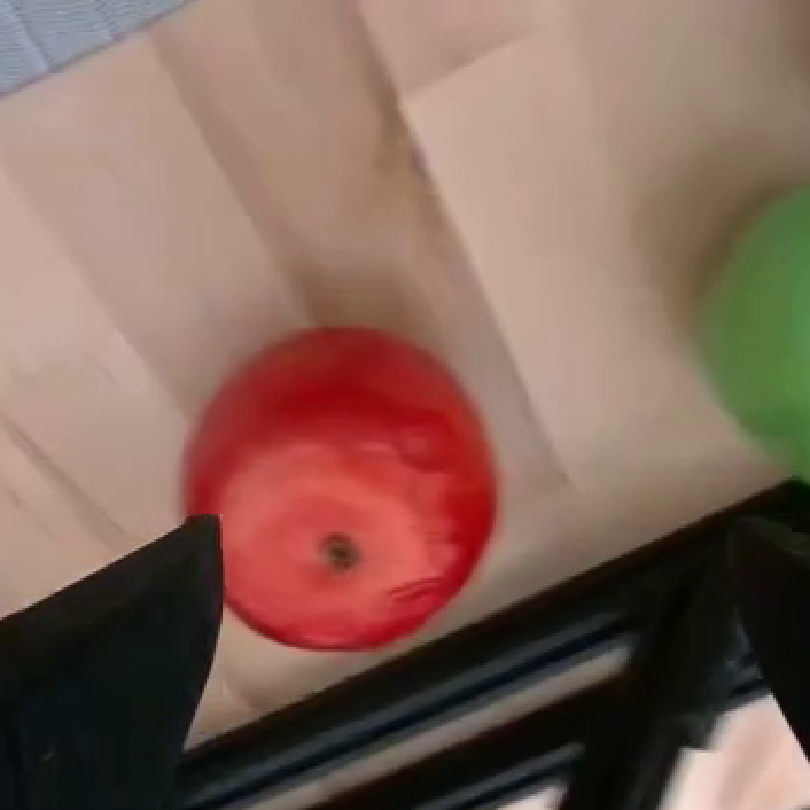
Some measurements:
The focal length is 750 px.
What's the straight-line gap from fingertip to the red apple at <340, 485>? Measured at the fingertips, my distance to the red apple at <340, 485> is 0.064 metres.
